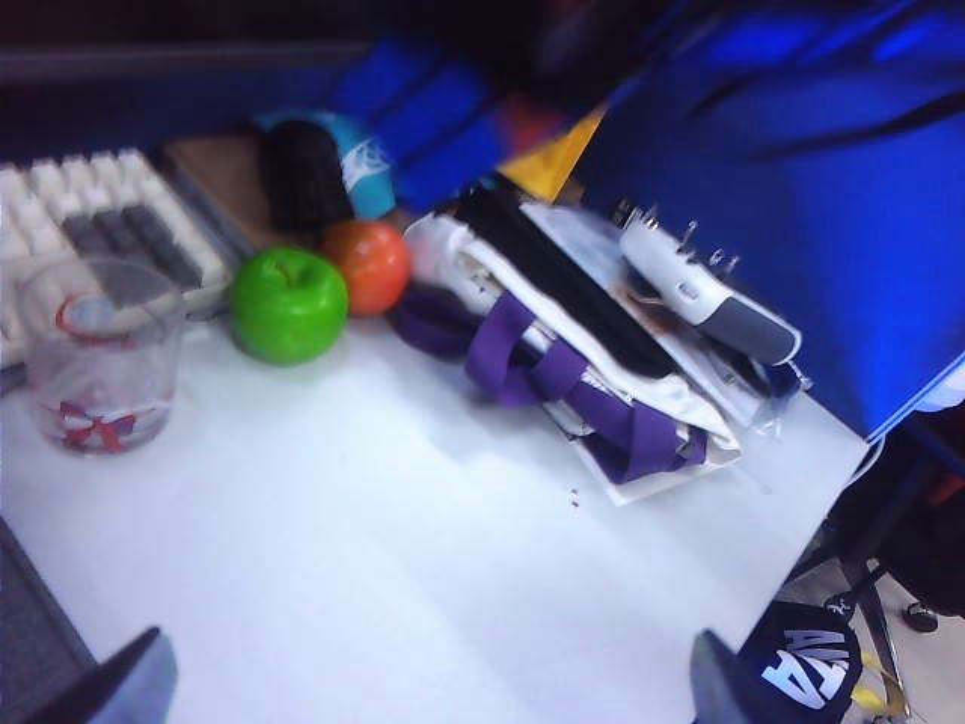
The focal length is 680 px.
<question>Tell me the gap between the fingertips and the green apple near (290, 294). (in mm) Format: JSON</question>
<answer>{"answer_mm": 391}</answer>
